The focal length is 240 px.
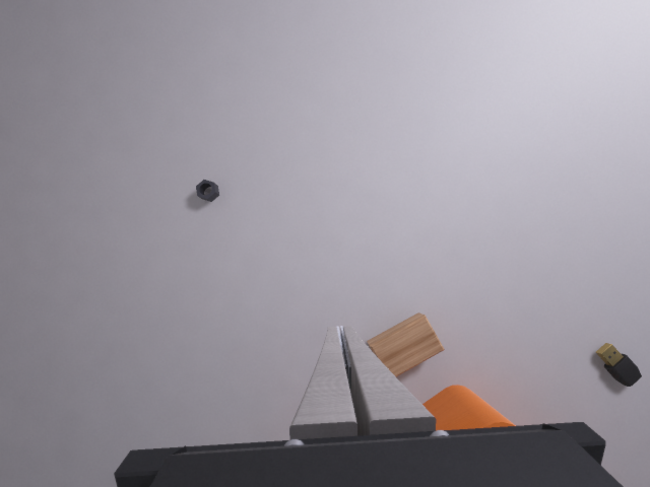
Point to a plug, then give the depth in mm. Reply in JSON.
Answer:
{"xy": [619, 365], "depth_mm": 186}

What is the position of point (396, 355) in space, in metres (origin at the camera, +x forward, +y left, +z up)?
(0.181, -0.053, -0.084)

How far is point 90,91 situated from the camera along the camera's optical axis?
0.235m

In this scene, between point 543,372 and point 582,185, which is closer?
point 543,372

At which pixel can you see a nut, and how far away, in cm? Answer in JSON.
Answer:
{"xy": [203, 187], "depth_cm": 21.5}

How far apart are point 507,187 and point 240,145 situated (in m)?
0.244

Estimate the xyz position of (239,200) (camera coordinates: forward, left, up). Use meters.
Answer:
(0.217, 0.077, 0.039)

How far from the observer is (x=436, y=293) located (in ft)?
0.666

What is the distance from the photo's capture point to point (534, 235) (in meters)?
0.209

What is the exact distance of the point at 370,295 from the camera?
0.204 m

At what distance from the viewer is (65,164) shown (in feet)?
0.738

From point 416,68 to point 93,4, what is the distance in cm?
33.6

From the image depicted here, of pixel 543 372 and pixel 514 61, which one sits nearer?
pixel 543 372

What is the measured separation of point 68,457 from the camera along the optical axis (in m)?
0.190

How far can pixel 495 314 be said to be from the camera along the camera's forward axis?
20.0 centimetres

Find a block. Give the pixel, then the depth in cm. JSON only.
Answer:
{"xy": [406, 344], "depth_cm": 18.2}

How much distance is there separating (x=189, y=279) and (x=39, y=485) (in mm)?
189

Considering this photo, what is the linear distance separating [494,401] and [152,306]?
0.944ft

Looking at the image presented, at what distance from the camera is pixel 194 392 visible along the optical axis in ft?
0.641
